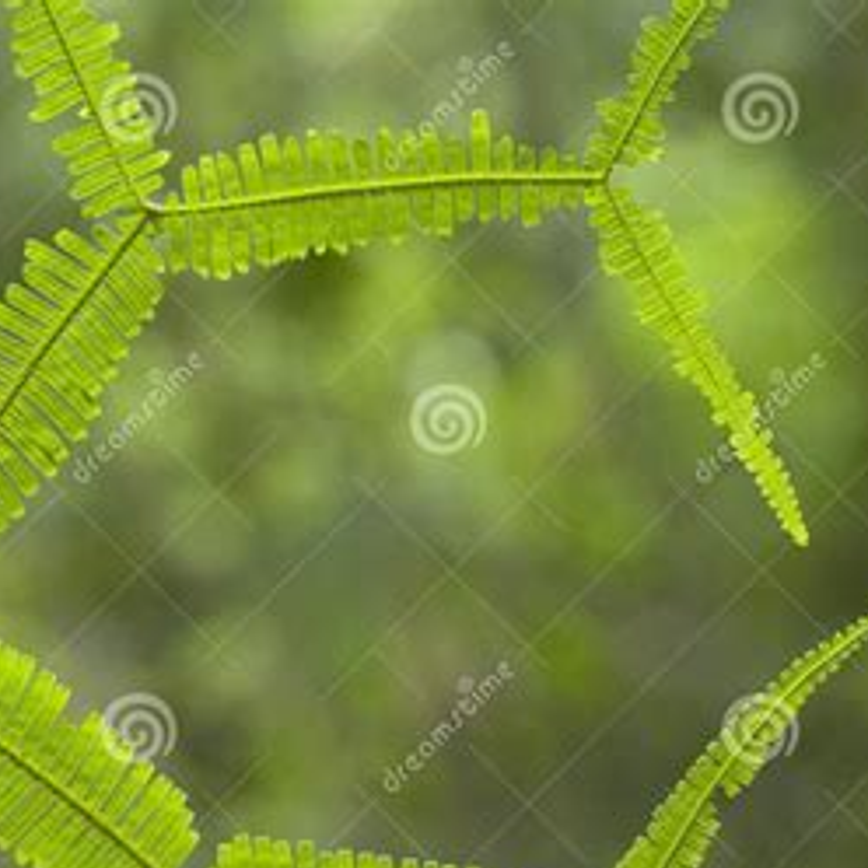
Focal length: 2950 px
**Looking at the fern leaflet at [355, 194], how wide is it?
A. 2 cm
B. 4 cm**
A. 2 cm

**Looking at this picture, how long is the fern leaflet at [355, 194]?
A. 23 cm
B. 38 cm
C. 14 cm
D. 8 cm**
D. 8 cm

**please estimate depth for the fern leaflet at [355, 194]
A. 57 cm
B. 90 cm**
A. 57 cm

